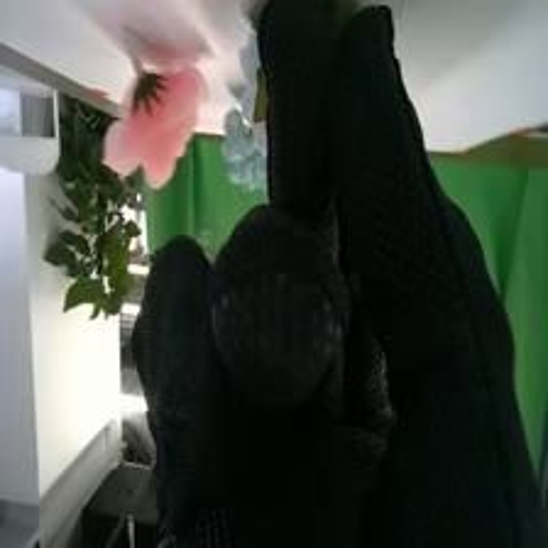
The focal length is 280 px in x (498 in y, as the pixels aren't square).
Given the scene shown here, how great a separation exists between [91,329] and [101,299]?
47.9 centimetres

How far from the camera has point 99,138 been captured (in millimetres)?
2421

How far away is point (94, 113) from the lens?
7.904 feet

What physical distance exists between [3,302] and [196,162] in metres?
2.117

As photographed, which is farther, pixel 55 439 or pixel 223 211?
pixel 55 439

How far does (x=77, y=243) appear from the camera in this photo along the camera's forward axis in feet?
8.093

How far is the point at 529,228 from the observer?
3.640 feet

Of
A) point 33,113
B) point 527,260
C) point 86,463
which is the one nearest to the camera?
point 527,260

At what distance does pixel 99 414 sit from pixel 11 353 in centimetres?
99.9

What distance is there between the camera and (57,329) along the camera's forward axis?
2.479 m

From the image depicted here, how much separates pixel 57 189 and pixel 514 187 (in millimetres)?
3180

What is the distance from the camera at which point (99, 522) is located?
9.526ft

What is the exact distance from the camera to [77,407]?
108.21 inches

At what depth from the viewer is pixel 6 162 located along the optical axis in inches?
79.87

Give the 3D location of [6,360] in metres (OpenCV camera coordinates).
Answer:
(-2.226, 0.411, 2.260)

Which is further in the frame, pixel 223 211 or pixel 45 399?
pixel 45 399

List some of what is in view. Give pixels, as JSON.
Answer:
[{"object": "pale blue flower", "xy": [243, 150]}, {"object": "pink flower", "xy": [160, 125]}]

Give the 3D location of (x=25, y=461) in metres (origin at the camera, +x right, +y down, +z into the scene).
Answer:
(-2.129, 0.903, 2.329)
